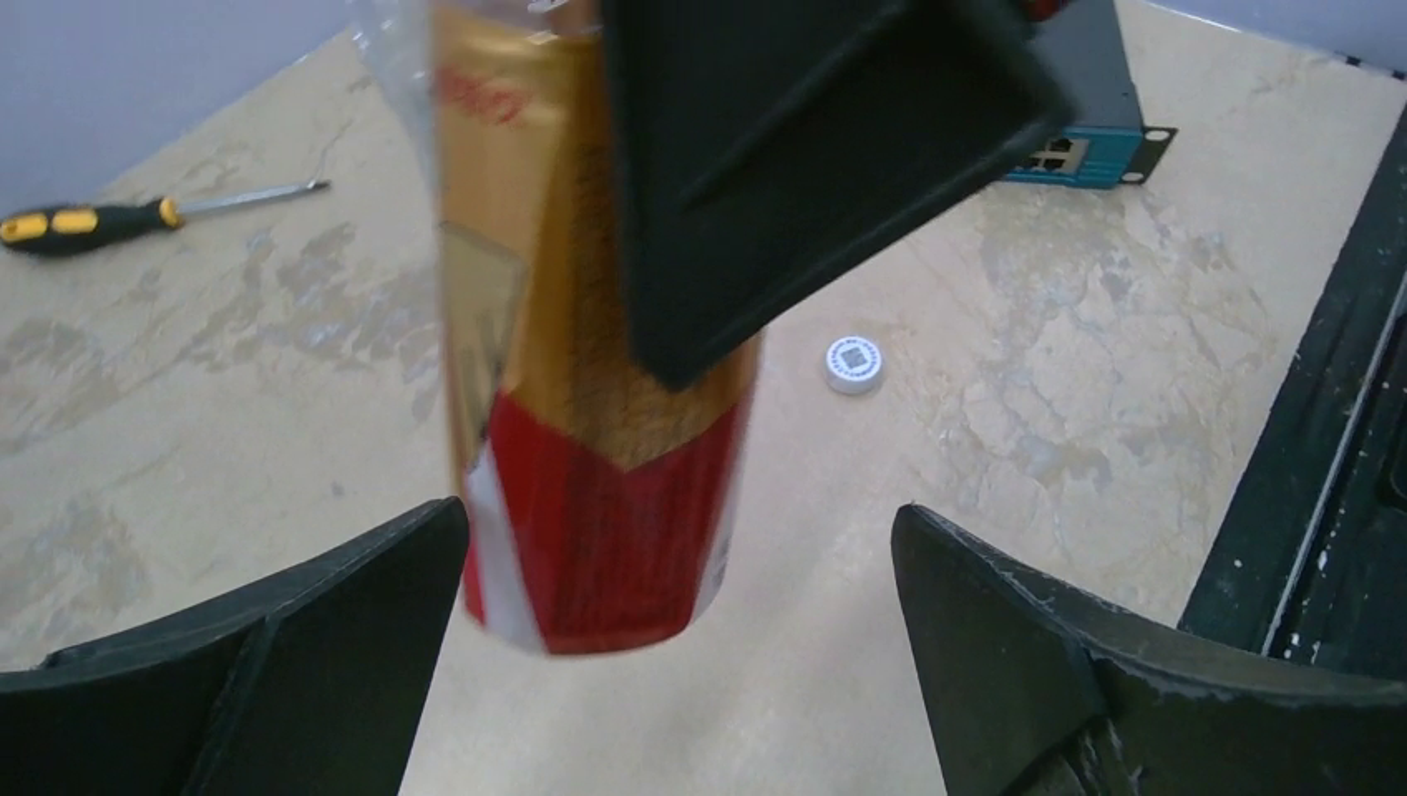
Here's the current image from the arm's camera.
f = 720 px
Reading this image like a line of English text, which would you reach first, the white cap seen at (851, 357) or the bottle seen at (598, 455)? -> The bottle
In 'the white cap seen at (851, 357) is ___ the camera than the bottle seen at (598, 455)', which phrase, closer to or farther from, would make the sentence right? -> Farther from
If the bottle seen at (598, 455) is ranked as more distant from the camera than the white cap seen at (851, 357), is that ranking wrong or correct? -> Wrong
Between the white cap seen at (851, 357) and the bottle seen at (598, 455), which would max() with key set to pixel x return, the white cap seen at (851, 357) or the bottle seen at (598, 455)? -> The white cap
